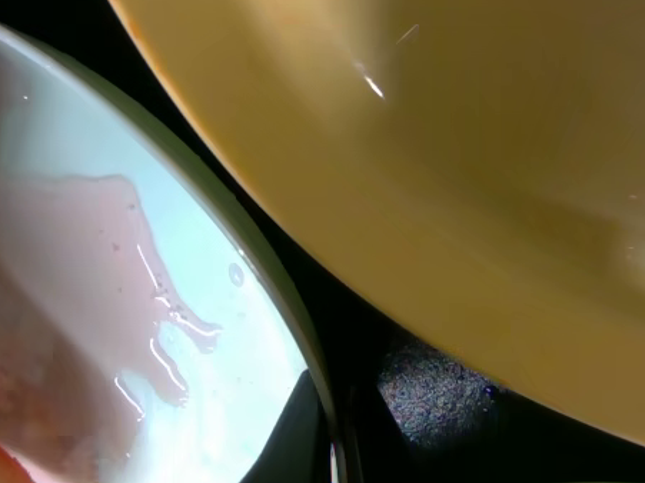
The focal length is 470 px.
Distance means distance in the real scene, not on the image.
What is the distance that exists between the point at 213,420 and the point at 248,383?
0.052ft

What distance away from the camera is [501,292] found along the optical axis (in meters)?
0.07

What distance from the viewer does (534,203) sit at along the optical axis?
6.9 cm

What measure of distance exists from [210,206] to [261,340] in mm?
29

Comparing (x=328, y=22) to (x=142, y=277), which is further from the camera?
(x=142, y=277)

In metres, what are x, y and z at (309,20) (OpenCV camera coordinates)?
(-0.002, -0.032, 0.066)

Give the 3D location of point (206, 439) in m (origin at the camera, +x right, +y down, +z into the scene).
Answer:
(-0.028, 0.047, 0.111)

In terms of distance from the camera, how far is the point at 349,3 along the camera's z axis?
64 mm

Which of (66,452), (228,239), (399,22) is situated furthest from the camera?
(66,452)

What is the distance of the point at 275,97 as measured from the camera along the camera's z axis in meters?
0.07

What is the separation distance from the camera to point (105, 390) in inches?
4.52

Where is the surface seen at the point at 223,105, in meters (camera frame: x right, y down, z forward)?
(-0.015, -0.021, 0.070)

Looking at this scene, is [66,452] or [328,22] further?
[66,452]

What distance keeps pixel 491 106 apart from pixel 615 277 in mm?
31

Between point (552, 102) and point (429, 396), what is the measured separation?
0.06 meters

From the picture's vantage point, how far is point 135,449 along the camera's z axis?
0.388 ft

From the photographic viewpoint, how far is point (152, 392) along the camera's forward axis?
0.11m

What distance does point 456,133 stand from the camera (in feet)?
0.23

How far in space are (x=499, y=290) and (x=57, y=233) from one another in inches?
3.48

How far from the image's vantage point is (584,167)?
2.57 inches

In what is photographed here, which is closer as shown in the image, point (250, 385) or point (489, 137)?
point (489, 137)

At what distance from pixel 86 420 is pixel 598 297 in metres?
0.12

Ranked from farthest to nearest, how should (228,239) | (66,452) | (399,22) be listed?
(66,452) → (228,239) → (399,22)
